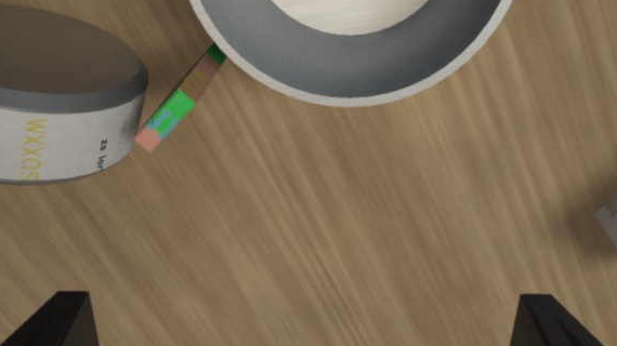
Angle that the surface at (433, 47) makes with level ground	79°
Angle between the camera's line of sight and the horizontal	62°
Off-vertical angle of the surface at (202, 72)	0°
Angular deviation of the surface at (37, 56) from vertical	0°
